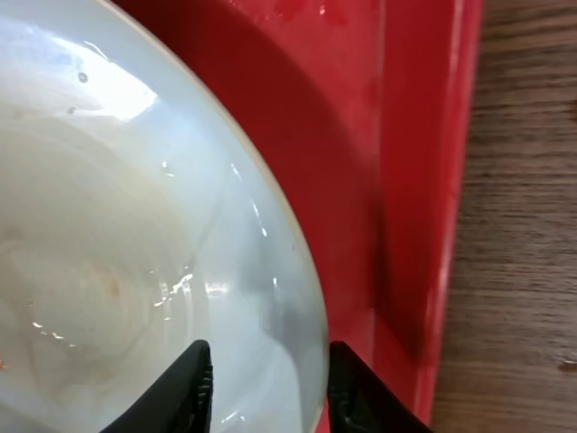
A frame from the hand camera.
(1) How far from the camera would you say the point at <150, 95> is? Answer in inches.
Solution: 3.6
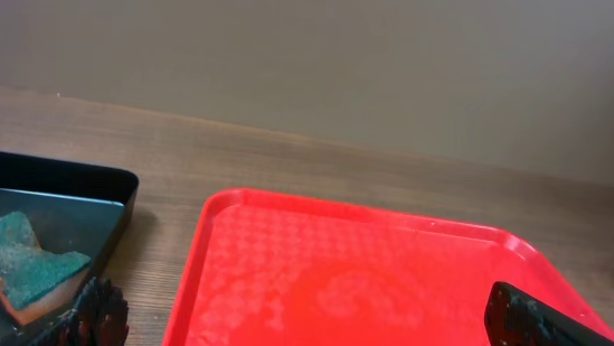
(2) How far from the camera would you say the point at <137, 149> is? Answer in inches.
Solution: 18.5
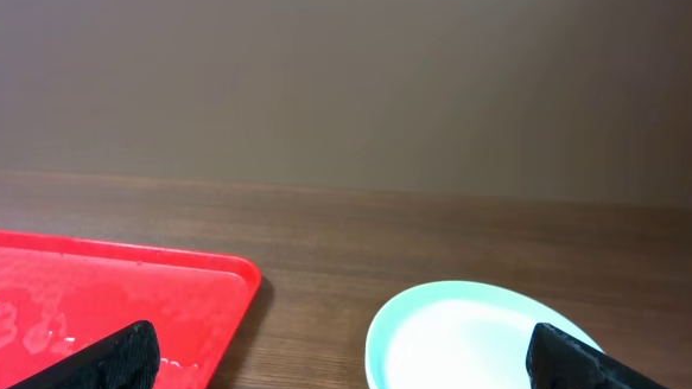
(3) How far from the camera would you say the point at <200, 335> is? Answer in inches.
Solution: 13.0
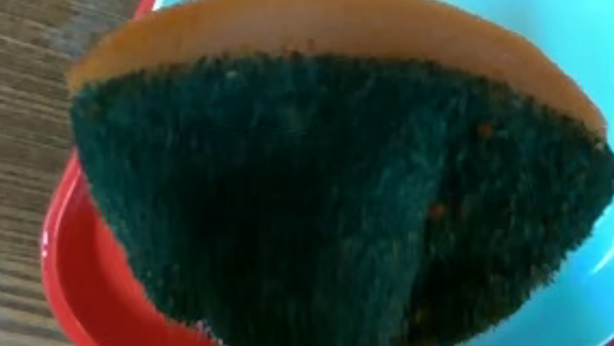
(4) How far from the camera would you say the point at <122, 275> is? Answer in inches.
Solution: 8.4
